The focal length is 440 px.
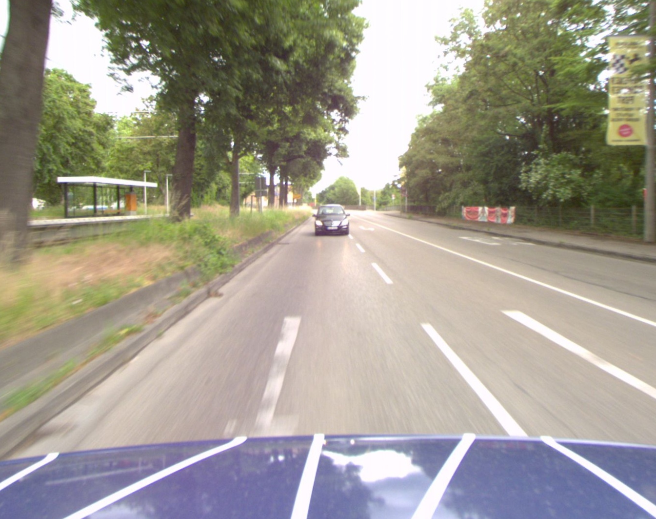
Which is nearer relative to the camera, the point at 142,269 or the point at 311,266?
the point at 142,269

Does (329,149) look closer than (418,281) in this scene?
No

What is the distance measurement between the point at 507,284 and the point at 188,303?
6.15 meters

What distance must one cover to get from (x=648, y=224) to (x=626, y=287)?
7641 millimetres

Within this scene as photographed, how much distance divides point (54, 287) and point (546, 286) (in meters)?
8.39

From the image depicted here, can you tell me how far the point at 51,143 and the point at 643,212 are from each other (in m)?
34.7

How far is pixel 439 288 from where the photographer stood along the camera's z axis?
28.6ft

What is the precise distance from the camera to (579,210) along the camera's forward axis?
2136 cm

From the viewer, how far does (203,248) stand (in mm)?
9522

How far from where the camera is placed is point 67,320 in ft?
15.6

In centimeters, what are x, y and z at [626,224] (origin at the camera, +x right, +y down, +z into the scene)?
(1141, -139, 1710)

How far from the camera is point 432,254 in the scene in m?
14.3

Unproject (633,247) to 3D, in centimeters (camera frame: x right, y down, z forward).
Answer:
(1016, -46, 1499)

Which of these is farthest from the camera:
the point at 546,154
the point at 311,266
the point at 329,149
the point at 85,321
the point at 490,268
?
the point at 329,149

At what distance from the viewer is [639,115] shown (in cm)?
1445

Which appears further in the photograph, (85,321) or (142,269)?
(142,269)

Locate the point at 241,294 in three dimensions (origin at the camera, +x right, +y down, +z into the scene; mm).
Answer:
(-1673, 648, 8659)

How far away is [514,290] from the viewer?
843 centimetres

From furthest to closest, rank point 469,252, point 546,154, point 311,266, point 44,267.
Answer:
point 546,154 → point 469,252 → point 311,266 → point 44,267

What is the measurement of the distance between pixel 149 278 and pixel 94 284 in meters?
1.30

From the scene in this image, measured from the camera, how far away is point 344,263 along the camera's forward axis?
41.0ft

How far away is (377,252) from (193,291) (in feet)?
28.0

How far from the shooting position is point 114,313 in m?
5.49
